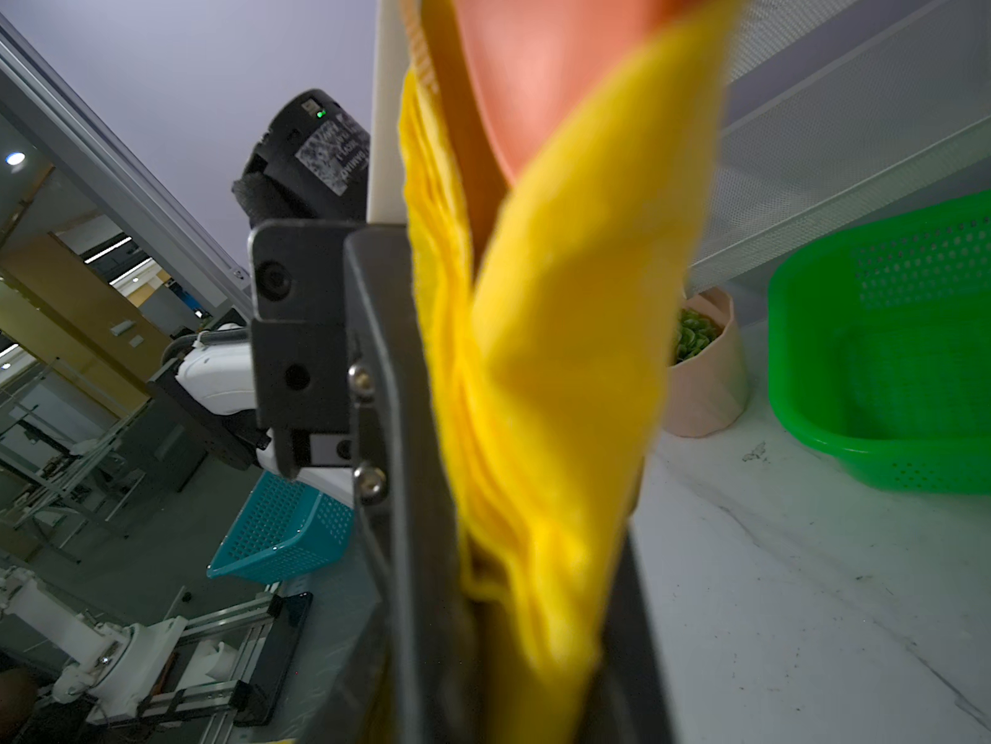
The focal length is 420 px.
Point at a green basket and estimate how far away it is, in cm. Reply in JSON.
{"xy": [916, 318], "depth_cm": 41.5}
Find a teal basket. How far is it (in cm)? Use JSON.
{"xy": [272, 551], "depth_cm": 65.0}
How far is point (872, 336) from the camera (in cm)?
43.2
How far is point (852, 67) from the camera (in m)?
0.403
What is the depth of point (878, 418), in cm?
38.4
